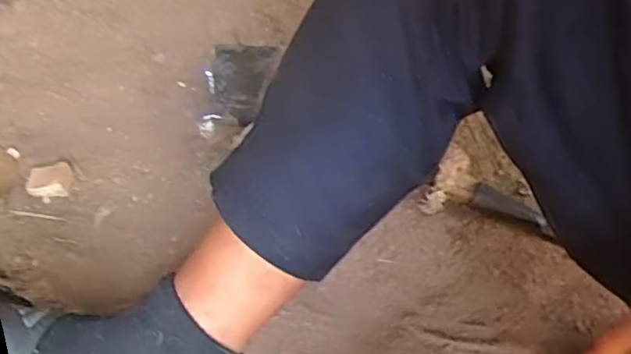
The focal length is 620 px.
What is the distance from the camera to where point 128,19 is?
0.760 meters

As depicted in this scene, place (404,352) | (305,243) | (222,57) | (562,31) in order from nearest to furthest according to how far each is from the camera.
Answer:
1. (562,31)
2. (305,243)
3. (404,352)
4. (222,57)

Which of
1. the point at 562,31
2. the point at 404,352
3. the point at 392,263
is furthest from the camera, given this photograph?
the point at 392,263

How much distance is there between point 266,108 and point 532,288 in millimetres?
303

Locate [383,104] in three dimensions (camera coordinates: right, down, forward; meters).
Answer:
(0.040, -0.043, 0.367)

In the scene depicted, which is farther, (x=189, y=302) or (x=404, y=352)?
(x=404, y=352)

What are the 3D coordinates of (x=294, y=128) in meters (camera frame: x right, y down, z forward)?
(-0.014, -0.032, 0.408)

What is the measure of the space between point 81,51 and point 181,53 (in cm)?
11.6

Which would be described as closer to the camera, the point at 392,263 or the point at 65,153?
the point at 392,263

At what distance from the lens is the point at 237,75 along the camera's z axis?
71.1cm

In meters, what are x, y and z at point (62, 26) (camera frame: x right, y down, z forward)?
(-0.301, -0.179, 0.740)

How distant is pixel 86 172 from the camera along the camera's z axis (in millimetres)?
660

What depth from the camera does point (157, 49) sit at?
0.736 meters

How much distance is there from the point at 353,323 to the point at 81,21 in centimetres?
48.6

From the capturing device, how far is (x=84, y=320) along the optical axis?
41.4 cm

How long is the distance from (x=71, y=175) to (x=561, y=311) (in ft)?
1.636

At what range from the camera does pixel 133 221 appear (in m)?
0.636

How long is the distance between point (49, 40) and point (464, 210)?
51.1 centimetres

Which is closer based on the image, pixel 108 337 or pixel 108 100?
pixel 108 337

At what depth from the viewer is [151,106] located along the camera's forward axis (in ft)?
2.326

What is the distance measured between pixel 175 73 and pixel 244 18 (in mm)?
117

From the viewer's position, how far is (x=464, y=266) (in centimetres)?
58.8

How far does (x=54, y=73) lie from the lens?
0.717 metres
